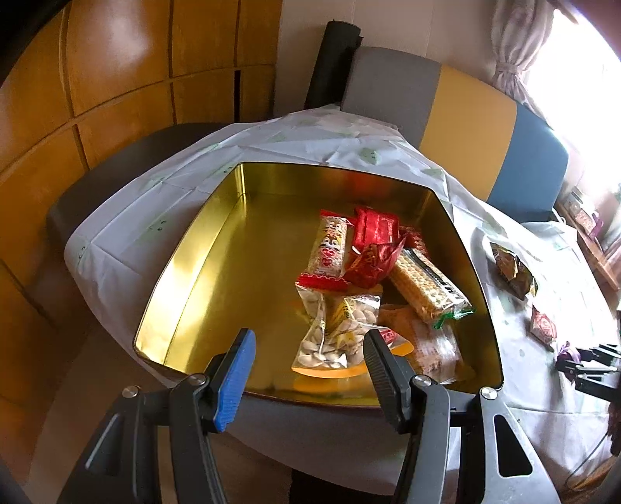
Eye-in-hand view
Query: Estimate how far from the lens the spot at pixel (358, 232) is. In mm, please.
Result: 269
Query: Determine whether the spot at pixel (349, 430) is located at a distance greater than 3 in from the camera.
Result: yes
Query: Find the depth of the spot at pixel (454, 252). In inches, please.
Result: 9.2
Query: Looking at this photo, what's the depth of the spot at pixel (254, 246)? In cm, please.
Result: 26.2
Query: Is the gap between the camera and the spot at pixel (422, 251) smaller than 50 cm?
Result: yes
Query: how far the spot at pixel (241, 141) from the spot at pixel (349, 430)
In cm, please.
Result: 54.0
